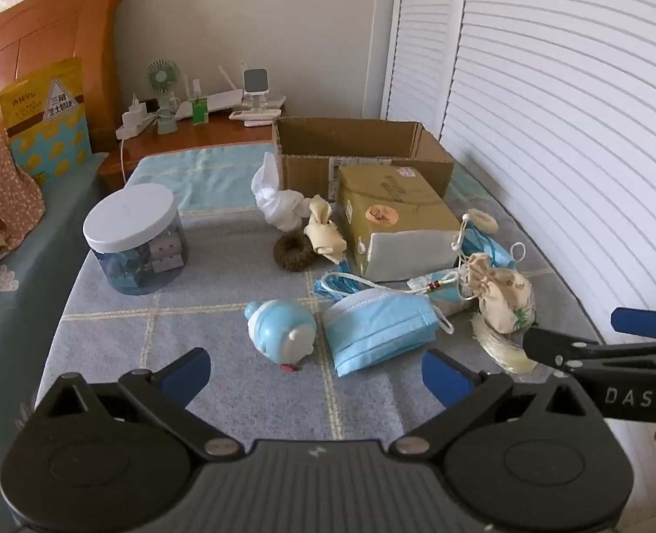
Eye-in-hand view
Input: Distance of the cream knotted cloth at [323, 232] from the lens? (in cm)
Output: ~31.1 cm.
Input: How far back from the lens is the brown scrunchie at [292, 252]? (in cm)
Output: ~32.0 cm.
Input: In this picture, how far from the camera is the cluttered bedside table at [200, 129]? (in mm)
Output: ~744 mm.
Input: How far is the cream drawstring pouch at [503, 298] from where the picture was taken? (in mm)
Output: ~242 mm.
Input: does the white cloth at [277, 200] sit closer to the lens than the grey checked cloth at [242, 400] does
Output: No.
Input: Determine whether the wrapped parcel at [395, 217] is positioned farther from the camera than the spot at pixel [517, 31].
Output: No.
